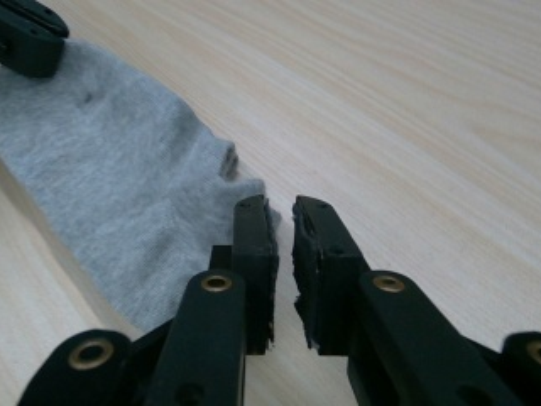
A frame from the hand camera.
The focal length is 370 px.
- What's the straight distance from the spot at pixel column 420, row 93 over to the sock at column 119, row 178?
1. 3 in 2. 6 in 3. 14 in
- 2
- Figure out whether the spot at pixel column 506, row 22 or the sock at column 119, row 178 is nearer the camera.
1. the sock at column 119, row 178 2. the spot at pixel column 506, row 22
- 1
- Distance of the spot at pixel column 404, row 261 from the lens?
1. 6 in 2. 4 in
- 1
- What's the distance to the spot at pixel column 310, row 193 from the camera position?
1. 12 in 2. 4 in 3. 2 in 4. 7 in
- 4
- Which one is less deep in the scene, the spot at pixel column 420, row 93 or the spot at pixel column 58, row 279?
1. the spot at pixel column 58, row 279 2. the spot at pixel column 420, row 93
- 1
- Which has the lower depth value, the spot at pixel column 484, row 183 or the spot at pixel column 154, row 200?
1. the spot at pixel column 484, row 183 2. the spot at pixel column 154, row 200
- 2
